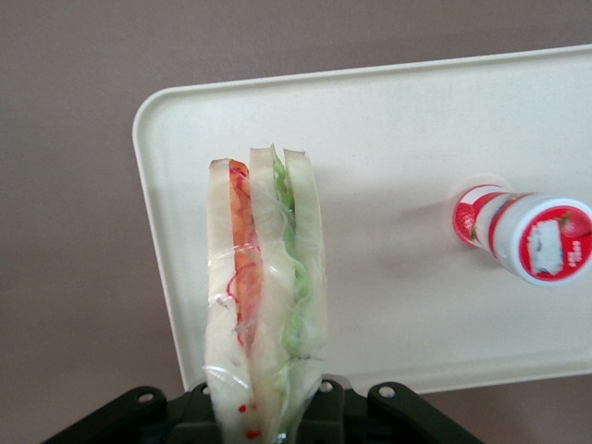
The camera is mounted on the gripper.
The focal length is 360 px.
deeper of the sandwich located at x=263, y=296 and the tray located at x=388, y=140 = tray
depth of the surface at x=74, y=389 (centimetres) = 30.6
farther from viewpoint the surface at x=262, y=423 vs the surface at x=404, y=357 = surface at x=404, y=357
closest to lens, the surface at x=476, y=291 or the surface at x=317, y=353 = surface at x=317, y=353
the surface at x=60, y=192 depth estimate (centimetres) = 27.0
